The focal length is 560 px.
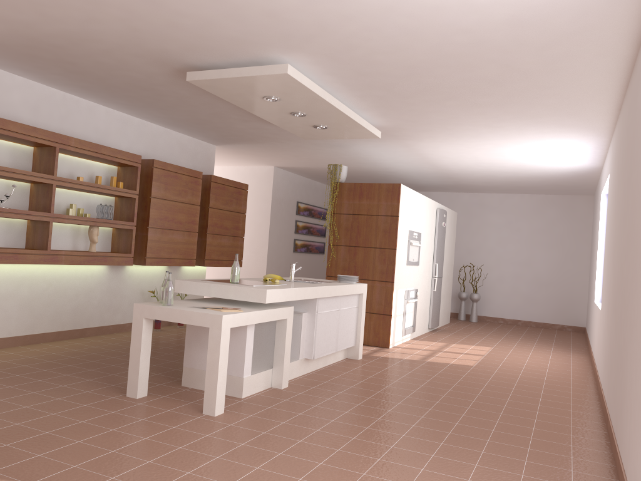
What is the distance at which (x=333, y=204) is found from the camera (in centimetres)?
702

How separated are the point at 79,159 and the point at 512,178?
6.36 metres

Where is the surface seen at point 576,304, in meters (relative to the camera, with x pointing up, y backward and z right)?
(-1.17, -10.14, 4.68)

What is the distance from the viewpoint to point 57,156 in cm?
507

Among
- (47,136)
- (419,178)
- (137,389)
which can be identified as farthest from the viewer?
(419,178)

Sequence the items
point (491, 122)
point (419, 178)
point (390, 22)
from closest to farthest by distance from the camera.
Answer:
1. point (390, 22)
2. point (491, 122)
3. point (419, 178)

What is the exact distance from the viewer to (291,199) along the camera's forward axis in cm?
1009

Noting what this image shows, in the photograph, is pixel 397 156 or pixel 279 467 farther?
pixel 397 156

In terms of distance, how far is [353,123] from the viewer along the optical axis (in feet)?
17.6

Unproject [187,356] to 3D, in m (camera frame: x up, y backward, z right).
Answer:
(-0.88, -4.22, -1.01)

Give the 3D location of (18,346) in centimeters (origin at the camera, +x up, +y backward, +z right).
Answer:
(-100, -522, -284)

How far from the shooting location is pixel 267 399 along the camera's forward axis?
4019 millimetres

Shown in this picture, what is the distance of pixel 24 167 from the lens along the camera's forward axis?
511 centimetres

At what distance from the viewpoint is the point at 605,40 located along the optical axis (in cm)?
336

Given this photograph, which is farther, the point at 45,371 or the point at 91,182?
the point at 91,182

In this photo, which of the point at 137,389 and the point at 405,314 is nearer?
the point at 137,389

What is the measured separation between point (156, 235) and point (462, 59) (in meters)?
3.97

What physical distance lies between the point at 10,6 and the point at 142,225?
304cm

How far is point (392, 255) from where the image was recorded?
6.73 m

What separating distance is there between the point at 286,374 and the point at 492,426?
5.20 feet

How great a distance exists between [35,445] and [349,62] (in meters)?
3.14

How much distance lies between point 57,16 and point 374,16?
2.06 metres

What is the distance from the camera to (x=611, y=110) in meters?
4.78
